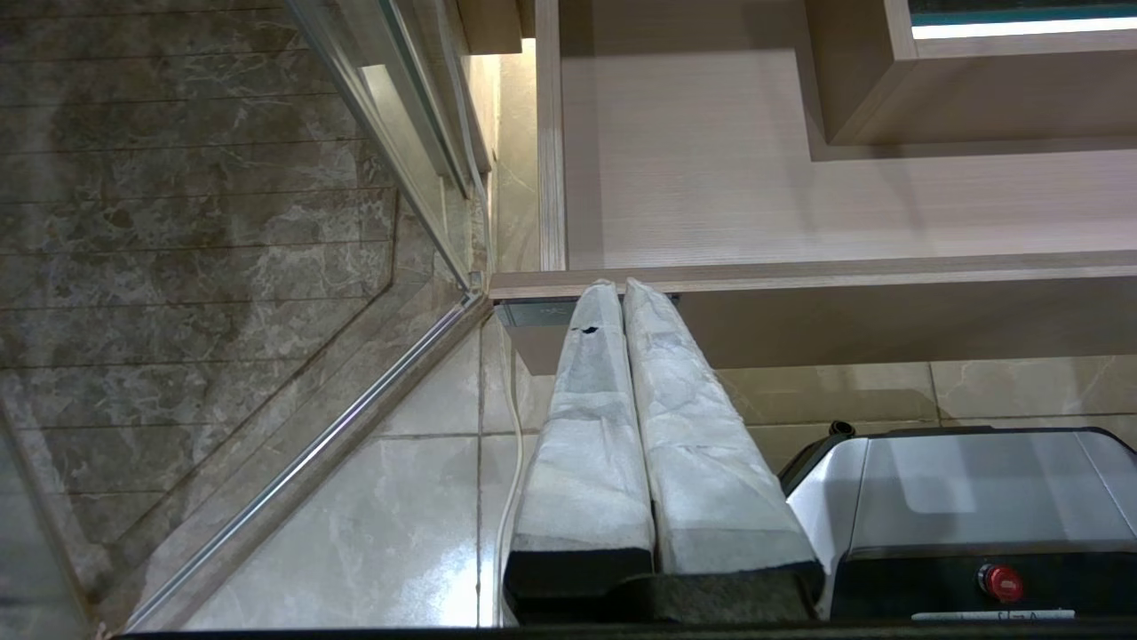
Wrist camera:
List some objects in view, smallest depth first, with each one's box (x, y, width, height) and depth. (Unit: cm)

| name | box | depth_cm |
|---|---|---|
| glass shower door | [289, 0, 195, 291] | 42.4 |
| wooden shelf unit | [806, 0, 331, 146] | 45.2 |
| wooden shelf unit | [489, 0, 648, 368] | 54.5 |

